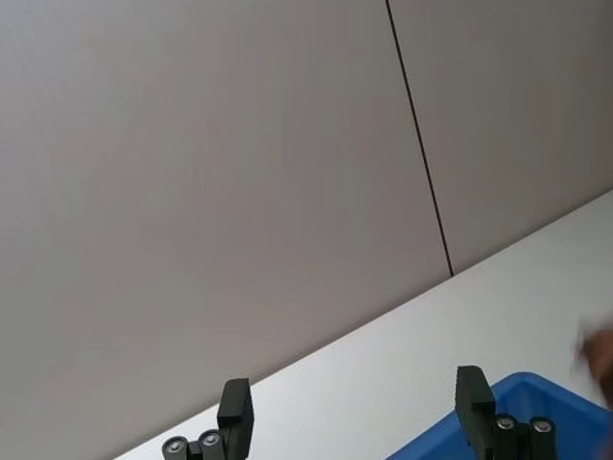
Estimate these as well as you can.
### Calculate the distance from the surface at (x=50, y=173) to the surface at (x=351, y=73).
About 0.313 m

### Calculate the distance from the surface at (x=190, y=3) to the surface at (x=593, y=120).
About 0.564 m

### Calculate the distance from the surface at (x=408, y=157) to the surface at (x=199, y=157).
About 0.242 m

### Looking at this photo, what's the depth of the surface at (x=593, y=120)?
About 0.691 m

